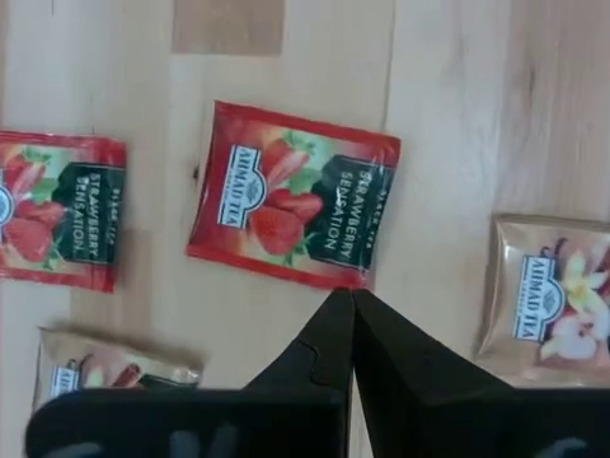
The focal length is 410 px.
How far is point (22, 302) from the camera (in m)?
0.187
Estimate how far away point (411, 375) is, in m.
0.063
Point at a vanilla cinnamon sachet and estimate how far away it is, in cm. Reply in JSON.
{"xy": [596, 291], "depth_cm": 15.8}
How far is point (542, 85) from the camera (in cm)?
15.8
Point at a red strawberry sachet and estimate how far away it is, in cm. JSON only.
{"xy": [40, 178], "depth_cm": 17.7}
